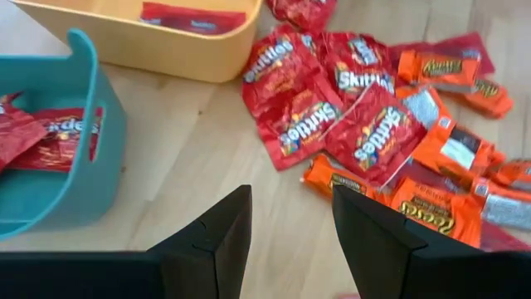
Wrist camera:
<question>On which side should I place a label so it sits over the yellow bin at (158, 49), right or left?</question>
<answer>Left.</answer>
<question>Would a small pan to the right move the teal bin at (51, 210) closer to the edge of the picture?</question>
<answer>Yes.</answer>
